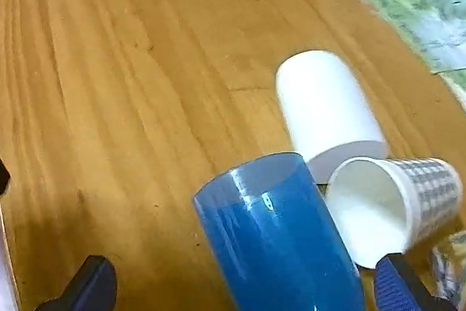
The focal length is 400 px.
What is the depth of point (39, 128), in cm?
25.0
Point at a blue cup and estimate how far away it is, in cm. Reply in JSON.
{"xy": [274, 240], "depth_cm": 18.9}
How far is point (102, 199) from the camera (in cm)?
23.7
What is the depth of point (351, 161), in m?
0.242
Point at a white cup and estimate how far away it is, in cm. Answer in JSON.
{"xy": [332, 126], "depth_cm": 25.2}
